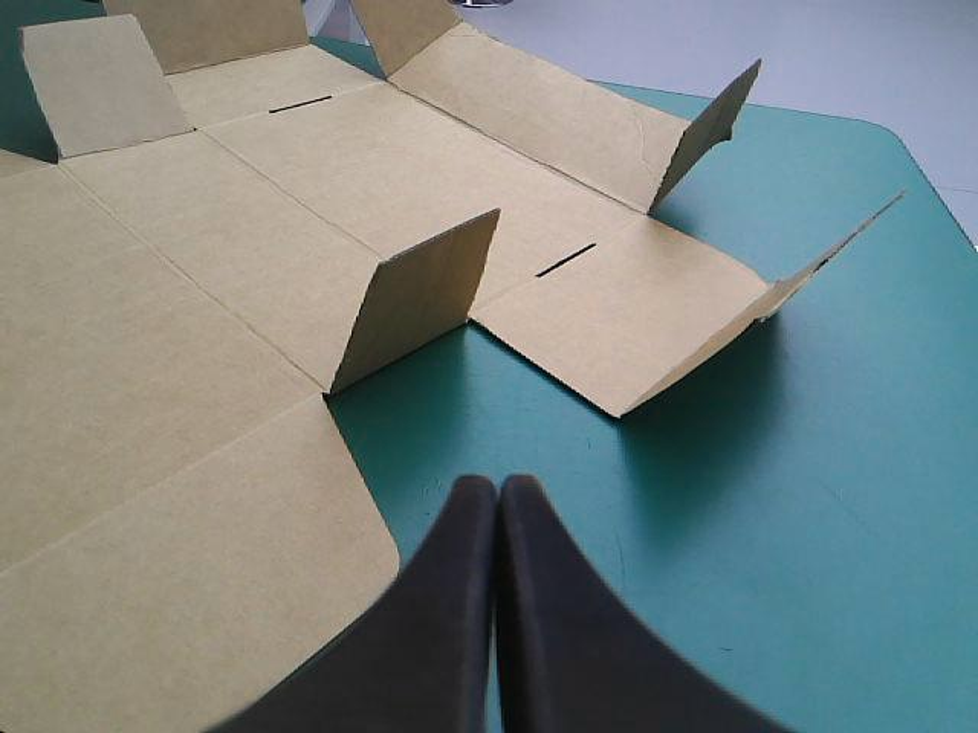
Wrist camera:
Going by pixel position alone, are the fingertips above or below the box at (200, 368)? below
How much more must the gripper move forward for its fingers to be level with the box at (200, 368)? 224 millimeters
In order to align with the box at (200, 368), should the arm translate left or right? left
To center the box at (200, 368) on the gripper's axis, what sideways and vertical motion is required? left 137 millimeters and down 70 millimeters
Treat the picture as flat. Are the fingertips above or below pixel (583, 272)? below
